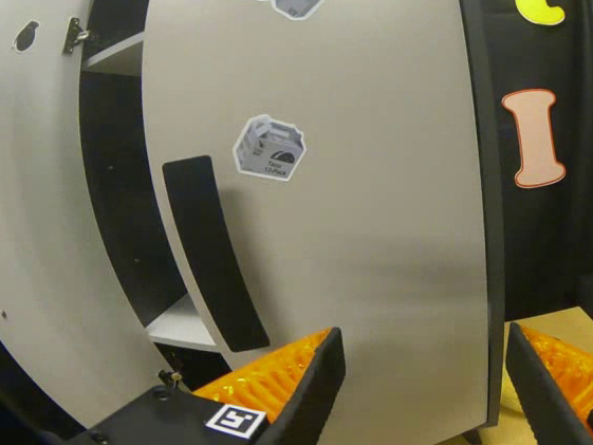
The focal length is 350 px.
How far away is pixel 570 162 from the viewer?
665 millimetres

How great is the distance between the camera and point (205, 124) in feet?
0.705

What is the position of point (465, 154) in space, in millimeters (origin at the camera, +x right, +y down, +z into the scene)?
(122, -56, 217)

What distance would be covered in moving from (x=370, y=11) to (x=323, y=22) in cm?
3.5

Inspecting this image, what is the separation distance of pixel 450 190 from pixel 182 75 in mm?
218

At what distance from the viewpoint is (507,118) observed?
67.7 cm

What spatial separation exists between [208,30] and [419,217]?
21.9 centimetres

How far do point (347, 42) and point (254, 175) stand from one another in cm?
12.0

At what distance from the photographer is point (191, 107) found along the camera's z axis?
0.211 metres

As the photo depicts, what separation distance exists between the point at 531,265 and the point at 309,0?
0.919m

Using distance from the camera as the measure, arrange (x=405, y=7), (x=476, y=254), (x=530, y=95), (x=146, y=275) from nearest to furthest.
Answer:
1. (x=405, y=7)
2. (x=476, y=254)
3. (x=146, y=275)
4. (x=530, y=95)

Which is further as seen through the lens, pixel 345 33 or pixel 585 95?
pixel 585 95

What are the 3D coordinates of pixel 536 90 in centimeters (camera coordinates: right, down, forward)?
(60.0, -39.6, 64.1)

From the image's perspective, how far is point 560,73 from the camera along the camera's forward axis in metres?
0.608

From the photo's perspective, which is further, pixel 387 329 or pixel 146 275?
pixel 146 275

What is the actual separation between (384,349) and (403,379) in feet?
0.179

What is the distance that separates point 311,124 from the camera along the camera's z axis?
21.6cm

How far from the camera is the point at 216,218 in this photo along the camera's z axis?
0.204m

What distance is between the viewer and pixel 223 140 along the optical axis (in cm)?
21.9

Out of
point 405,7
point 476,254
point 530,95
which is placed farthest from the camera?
point 530,95

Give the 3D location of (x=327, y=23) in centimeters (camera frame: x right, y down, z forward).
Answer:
(0.9, -15.2, 19.4)

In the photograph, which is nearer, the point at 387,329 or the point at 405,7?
the point at 405,7

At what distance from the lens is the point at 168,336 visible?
1.507 ft
